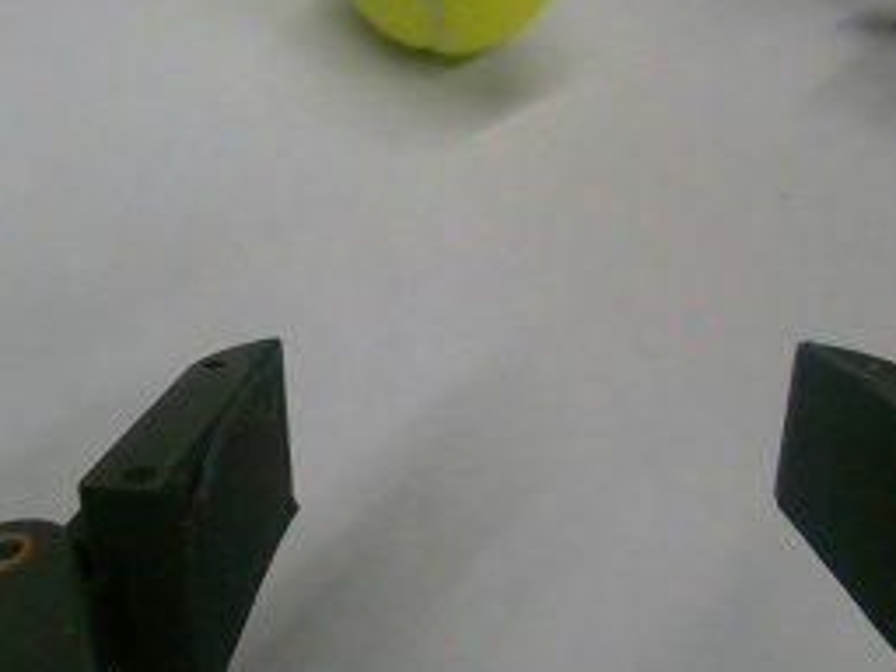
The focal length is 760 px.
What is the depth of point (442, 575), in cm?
14.4
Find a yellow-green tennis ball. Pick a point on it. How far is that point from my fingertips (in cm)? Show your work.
Where the fingertips would meet: pixel (526, 395), depth ≈ 11.2 cm
Yellow-green tennis ball: pixel (449, 5), depth ≈ 19.6 cm
Ahead = object depth - fingertip depth = 19.6 - 11.2 = 8.4 cm
Right of the fingertips ≈ -1.2 cm
Down from the fingertips ≈ -10.0 cm
Total distance = √(ahead² + right² + down²) = √(8.4² + (-1.2)² + (-10.0)²) = 13.1 cm
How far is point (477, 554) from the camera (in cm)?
14.8
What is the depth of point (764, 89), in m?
0.27
